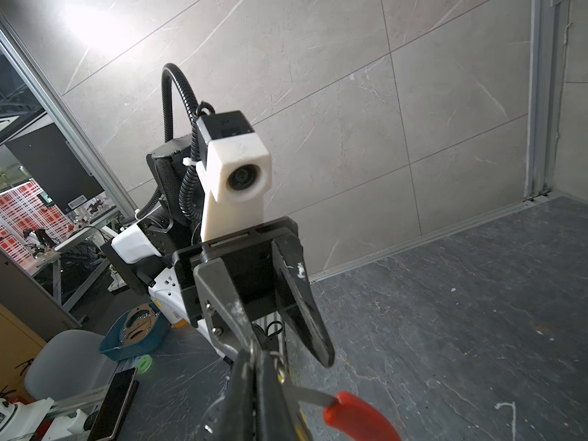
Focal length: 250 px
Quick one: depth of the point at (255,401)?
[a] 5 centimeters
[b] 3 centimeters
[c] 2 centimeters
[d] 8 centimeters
[d] 8 centimeters
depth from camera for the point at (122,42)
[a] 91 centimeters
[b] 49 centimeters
[b] 49 centimeters
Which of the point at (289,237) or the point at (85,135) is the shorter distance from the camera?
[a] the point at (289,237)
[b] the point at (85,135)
[a] the point at (289,237)
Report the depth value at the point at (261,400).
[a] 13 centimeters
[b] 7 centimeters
[b] 7 centimeters
